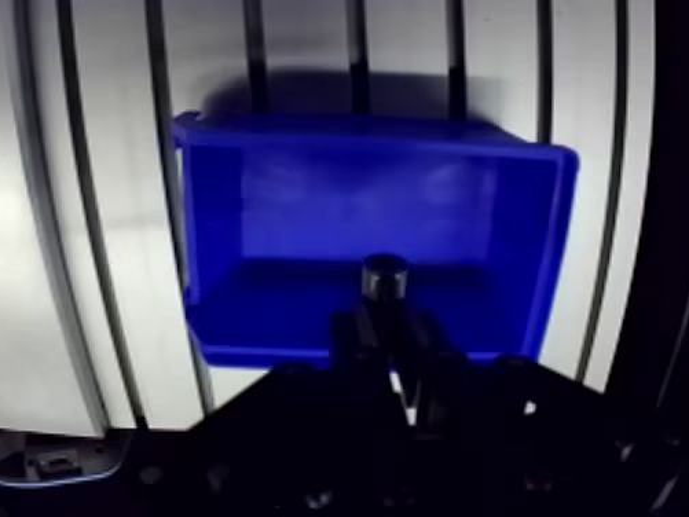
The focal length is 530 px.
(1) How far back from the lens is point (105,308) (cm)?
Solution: about 29.2cm
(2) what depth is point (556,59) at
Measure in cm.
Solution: about 25.2cm
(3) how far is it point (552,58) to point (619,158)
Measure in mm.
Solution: about 75mm
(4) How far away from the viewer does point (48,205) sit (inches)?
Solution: about 10.4in
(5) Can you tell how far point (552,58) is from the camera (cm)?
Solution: about 25.2cm
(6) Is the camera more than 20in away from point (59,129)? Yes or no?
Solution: no
